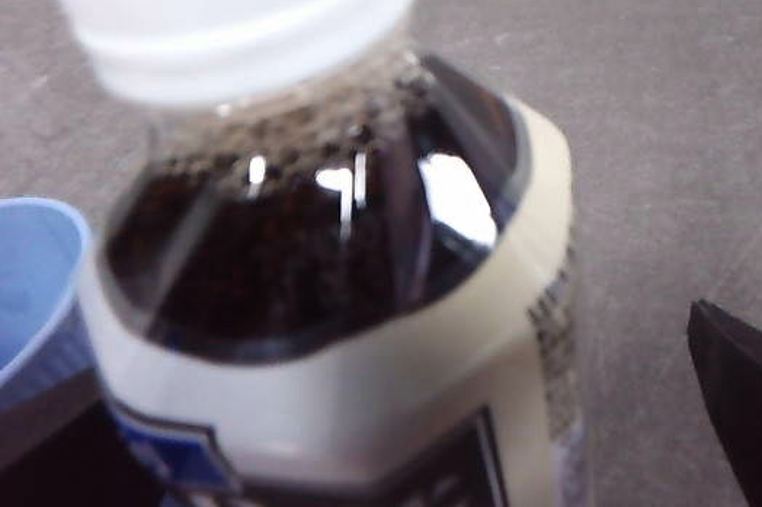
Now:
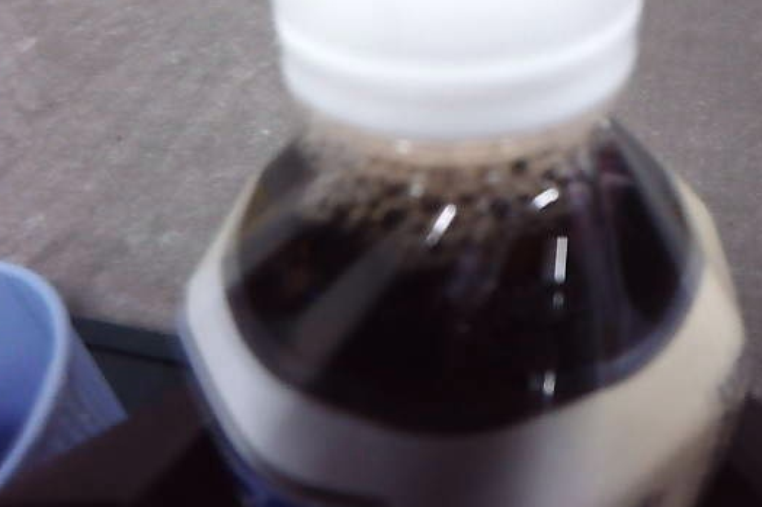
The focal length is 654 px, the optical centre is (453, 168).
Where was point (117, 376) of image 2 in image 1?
hidden
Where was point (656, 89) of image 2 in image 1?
[614, 62]
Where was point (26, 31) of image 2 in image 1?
[38, 71]
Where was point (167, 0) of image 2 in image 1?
hidden
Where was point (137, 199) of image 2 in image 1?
hidden
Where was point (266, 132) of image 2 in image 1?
hidden
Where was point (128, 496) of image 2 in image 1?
on the gripper
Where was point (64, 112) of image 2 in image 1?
[77, 134]
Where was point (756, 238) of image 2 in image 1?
[707, 175]
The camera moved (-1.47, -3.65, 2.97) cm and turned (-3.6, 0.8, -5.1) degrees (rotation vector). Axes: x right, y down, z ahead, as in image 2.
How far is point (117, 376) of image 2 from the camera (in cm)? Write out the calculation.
In image 1: hidden, so can't triangulate
Depth by eye ~ 24.8 cm
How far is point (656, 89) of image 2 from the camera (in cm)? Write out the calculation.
In image 1: (614, 62)
Lens distortion: small
Corrected for the turn = (614, 62) rotated by (3.6, -0.8, 5.1) degrees = (617, 34)
Disparity in y = 34 - 89 = -55 px
Pixels from centre = 34 - 168 = -134 px
Depth = (focal length * move down - pixels from centre * move ahead) / disparity = (654 * (-3.65) - (-134) * 2.97) / (-55) = (-2387.1 - (-397.98)) / (-55) = -1989.12 / (-55) = 36.2 cm
